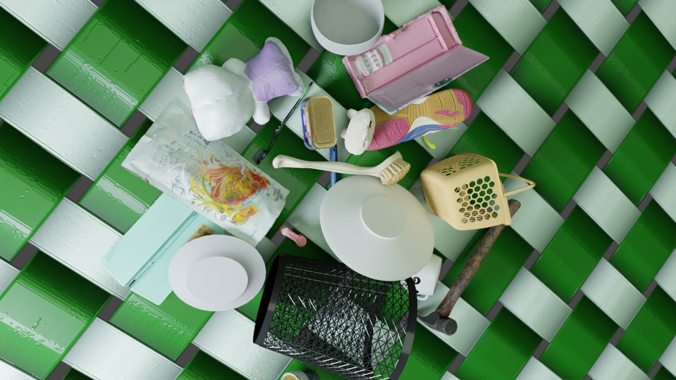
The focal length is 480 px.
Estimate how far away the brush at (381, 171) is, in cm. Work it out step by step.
Edges: (275, 168), (410, 164)
Real size across the line of sight: about 25.4 cm
Size in the image = sqrt((410 - 275)^2 + (168 - 164)^2) = 135 px
Depth = focal length * real size / size in the image = 480 * 25.4 / 135 = 90.3 cm
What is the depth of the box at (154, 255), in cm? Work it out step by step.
Edges: (194, 211), (126, 286)
Real size across the line of sight: about 18.1 cm
Size in the image = sqrt((194 - 126)^2 + (286 - 211)^2) = 101 px
Depth = focal length * real size / size in the image = 480 * 18.1 / 101 = 86.0 cm
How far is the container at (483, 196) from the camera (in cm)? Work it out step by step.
Edges: (421, 184), (534, 184)
Real size across the line of sight: about 22.0 cm
Size in the image = 534 - 421 = 113 px
Depth = focal length * real size / size in the image = 480 * 22.0 / 113 = 93.5 cm
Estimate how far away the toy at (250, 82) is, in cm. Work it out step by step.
Edges: (191, 113), (295, 71)
Real size across the line of sight: about 19.8 cm
Size in the image = sqrt((295 - 191)^2 + (113 - 71)^2) = 112 px
Depth = focal length * real size / size in the image = 480 * 19.8 / 112 = 84.9 cm
